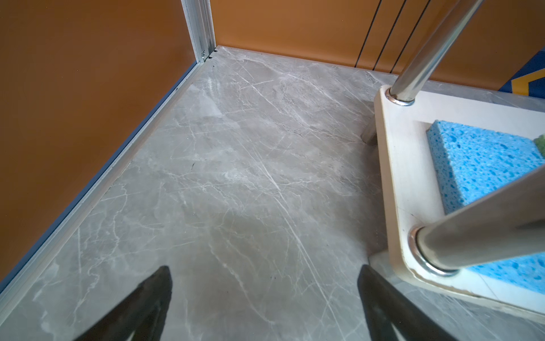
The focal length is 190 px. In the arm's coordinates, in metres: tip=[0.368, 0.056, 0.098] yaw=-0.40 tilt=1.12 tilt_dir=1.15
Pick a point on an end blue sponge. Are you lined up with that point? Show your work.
End blue sponge: pixel (481, 159)
Spot straight below the gripper: (260, 298)
Error right in the picture ≈ 0.169 m
Error up in the picture ≈ 0.076 m
Picture right, in the arm's axes = (cos(yaw), sin(yaw)) = (cos(-0.40), sin(-0.40)) = (0.921, -0.389)
Picture up, in the arm's axes = (-sin(yaw), cos(yaw)) = (0.389, 0.921)
Move = error right · picture right + error up · picture up = 0.169 · (0.921, -0.389) + 0.076 · (0.389, 0.921) = (0.185, 0.004) m
Goal = tip + move = (0.368, 0.056) + (0.185, 0.004) = (0.553, 0.060) m
Length of the move = √(0.185² + 0.004²) = 0.185 m
Lined up (within 0.02 m)? 0.185 ≥ 0.02, so no
